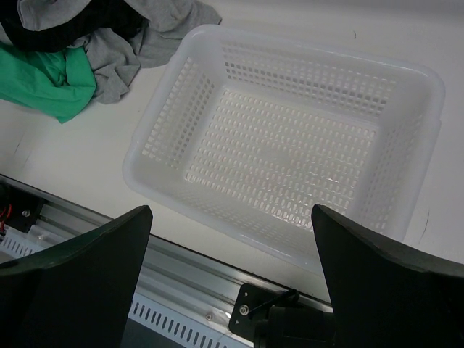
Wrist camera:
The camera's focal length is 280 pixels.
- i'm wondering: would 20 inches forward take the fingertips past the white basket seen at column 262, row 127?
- Yes
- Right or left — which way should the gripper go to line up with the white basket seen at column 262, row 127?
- Right
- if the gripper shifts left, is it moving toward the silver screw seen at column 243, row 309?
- No
